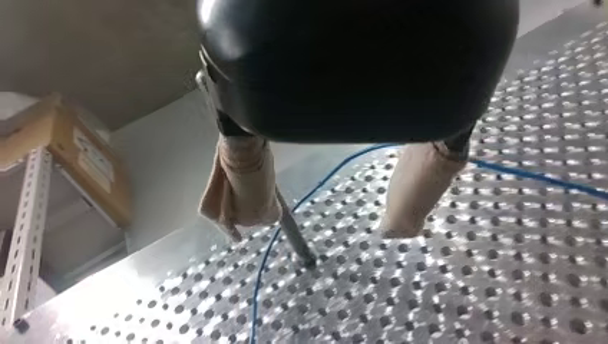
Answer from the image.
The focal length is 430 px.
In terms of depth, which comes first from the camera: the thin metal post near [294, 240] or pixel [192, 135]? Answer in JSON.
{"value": "thin metal post near [294, 240]"}

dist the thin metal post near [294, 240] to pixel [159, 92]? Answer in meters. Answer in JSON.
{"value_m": 2.3}

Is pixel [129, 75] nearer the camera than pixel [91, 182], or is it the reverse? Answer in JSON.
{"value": "pixel [91, 182]"}

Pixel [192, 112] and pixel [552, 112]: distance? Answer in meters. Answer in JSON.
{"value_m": 2.1}

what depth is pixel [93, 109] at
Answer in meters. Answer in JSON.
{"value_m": 2.3}

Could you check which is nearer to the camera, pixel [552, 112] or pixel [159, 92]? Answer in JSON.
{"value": "pixel [552, 112]"}

